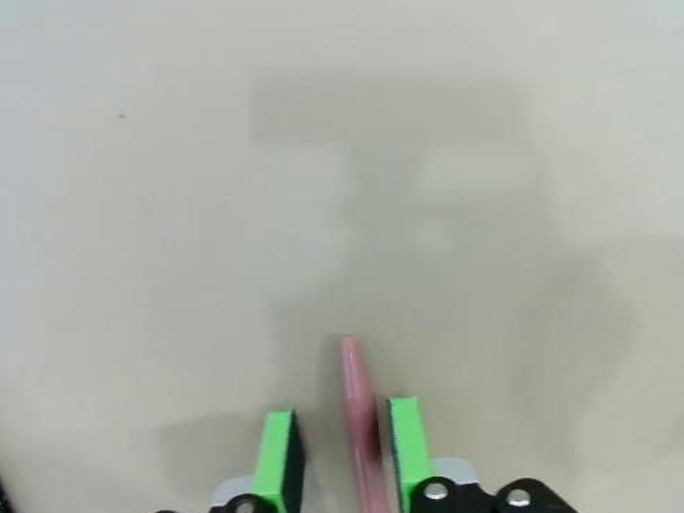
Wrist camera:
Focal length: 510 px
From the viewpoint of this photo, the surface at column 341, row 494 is 16 cm away.
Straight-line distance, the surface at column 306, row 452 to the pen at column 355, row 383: 3 cm.
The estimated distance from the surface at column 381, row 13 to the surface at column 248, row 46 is 4 cm.
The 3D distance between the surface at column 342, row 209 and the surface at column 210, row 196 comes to 4 cm.
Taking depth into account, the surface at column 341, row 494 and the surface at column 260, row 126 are 12 cm apart.
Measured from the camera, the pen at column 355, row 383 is 15 cm away.
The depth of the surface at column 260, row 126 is 15 cm.
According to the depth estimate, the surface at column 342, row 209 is 15 cm from the camera.
